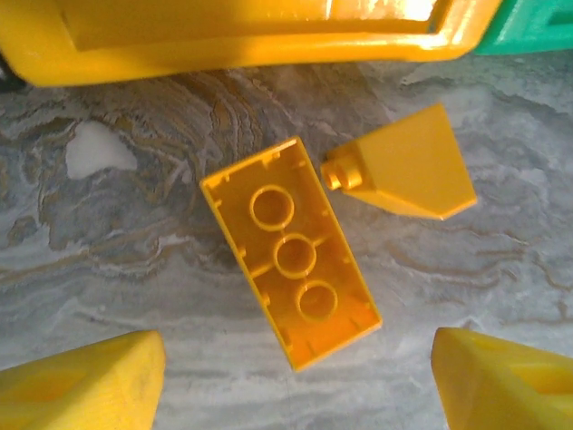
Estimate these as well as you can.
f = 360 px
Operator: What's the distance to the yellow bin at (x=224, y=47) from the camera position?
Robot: Close to 87 mm.
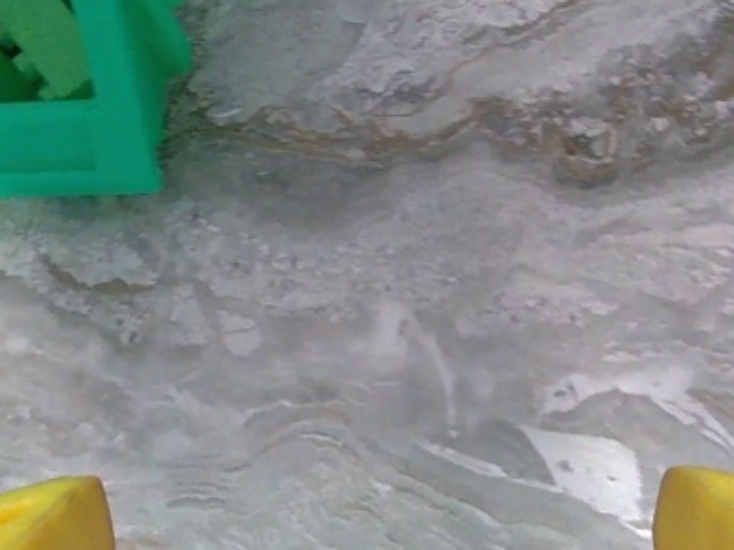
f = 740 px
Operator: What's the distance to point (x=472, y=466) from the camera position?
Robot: Close to 212 mm.
